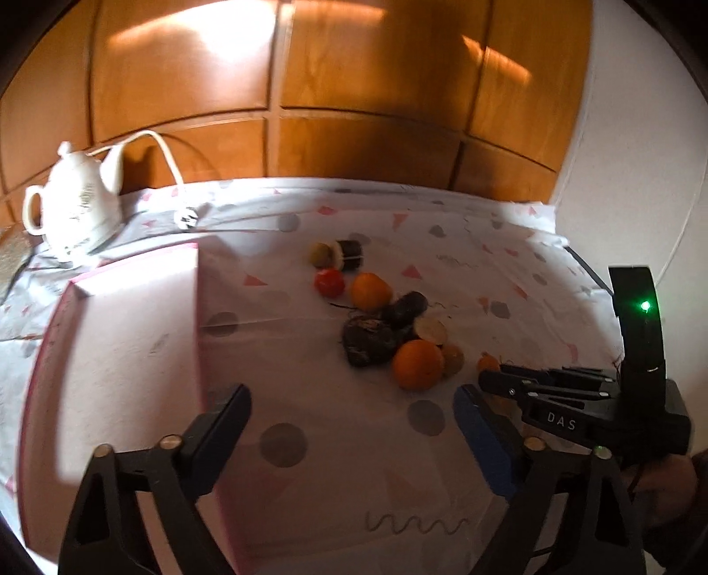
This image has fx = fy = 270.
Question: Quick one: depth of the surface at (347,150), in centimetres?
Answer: 44.6 centimetres

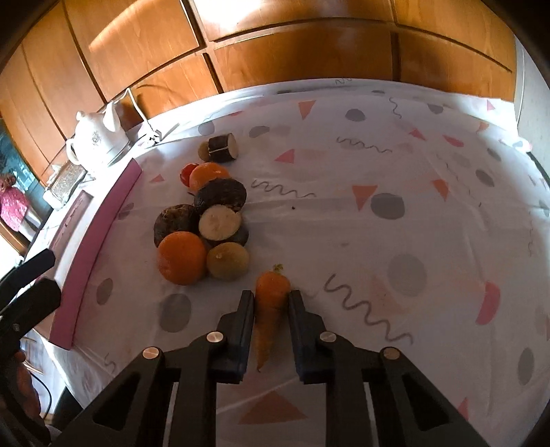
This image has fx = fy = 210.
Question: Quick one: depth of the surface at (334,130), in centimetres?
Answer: 23.8 centimetres

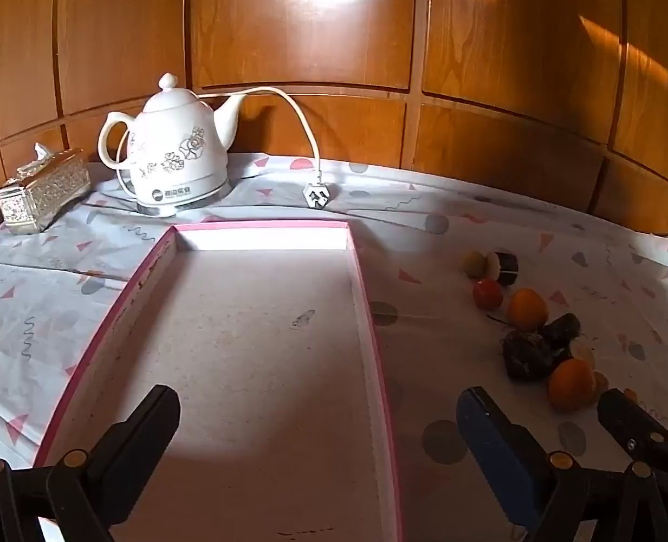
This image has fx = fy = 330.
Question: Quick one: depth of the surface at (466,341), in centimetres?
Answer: 24.8 centimetres

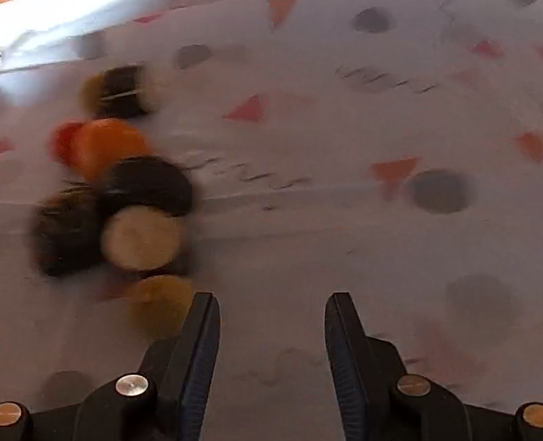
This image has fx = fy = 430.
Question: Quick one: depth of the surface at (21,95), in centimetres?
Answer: 29.7 centimetres

